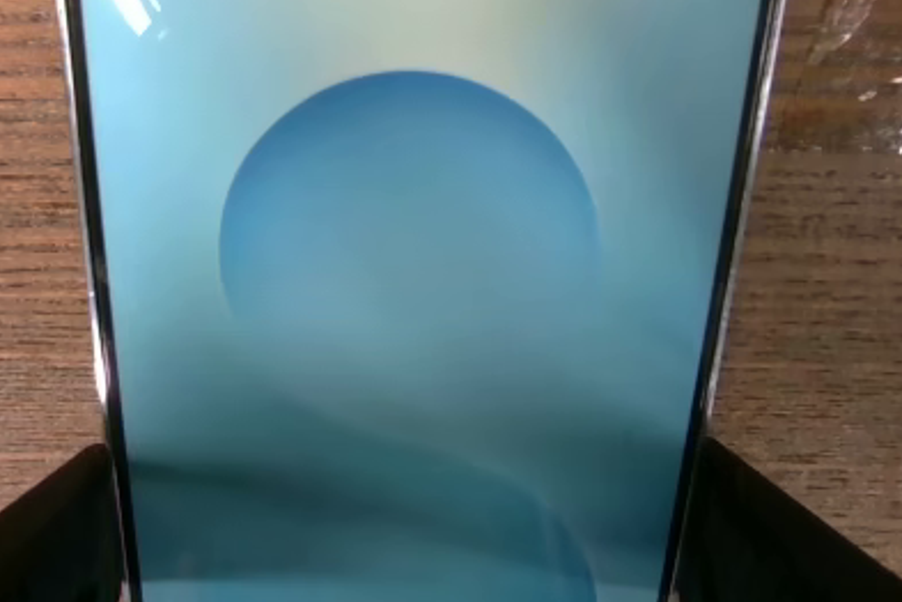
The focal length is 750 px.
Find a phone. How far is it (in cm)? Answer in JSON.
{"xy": [423, 10], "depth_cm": 6.9}
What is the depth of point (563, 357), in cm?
8.0
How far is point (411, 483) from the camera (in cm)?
8.5
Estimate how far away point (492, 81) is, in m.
0.071
